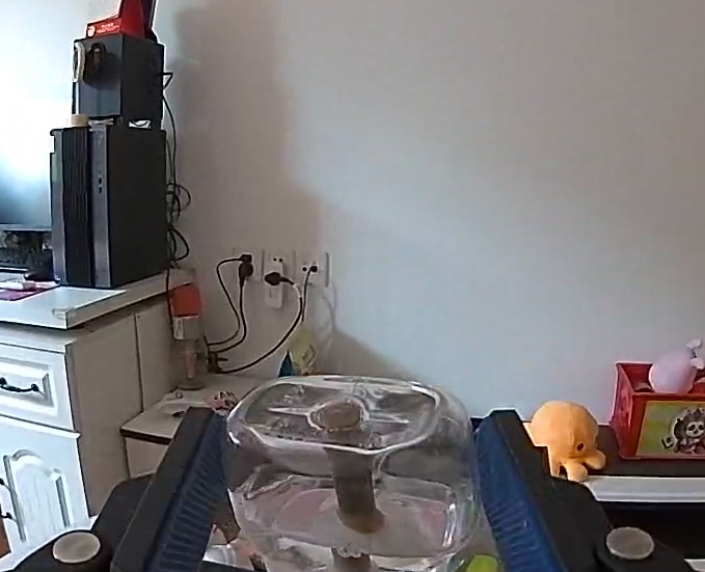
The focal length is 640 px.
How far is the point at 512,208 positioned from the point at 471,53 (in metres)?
0.383

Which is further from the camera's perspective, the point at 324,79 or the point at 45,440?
the point at 324,79

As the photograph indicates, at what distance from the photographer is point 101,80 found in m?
1.352

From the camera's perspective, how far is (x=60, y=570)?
0.217ft

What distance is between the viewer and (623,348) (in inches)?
57.37

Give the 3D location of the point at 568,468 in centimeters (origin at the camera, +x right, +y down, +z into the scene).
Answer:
(43.8, 37.4, 121.6)

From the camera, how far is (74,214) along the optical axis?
1345 mm

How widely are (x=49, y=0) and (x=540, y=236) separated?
1592 mm

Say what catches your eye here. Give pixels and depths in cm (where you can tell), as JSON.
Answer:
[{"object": "red toy crate", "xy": [687, 416], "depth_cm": 124.5}, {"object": "clear glass bottle", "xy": [355, 489]}]

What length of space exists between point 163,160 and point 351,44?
552 mm

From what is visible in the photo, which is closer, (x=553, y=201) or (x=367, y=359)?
(x=553, y=201)

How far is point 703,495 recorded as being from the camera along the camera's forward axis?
1.102 m

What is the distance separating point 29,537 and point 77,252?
69.2cm

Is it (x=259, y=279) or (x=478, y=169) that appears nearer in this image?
(x=478, y=169)

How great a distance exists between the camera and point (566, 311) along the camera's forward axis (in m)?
1.477

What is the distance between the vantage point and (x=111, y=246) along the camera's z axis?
136.5cm

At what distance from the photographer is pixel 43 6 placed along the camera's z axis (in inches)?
66.43

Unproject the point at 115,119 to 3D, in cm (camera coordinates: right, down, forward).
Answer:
(-54.6, -38.0, 137.0)
